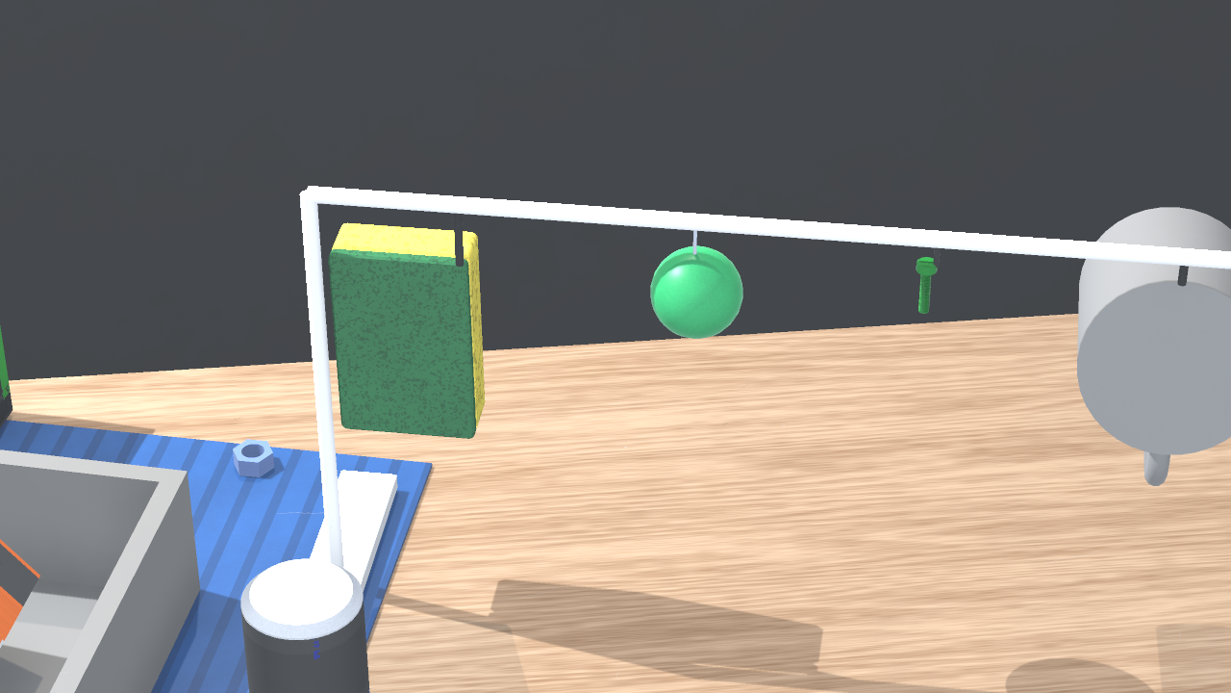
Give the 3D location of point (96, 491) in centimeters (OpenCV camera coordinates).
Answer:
(-25.6, 7.1, 142.8)

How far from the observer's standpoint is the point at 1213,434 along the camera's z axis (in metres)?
1.33

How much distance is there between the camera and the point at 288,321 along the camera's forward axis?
1923 mm

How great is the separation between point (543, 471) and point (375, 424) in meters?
0.17

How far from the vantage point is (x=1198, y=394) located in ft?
4.33

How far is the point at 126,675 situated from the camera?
4.469 ft

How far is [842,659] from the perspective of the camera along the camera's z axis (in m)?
1.43

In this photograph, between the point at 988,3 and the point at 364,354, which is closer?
the point at 364,354

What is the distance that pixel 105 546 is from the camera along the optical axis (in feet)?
4.75

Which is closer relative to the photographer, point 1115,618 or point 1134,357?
point 1134,357

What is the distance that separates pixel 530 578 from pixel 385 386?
14.5 cm

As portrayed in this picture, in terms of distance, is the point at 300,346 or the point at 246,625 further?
the point at 300,346

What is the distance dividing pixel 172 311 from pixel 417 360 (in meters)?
0.56

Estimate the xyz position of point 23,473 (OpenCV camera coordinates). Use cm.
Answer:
(-29.2, 6.2, 143.1)

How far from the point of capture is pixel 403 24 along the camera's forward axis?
180.6 cm

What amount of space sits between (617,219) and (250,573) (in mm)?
301

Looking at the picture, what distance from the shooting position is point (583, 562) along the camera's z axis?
4.880 feet
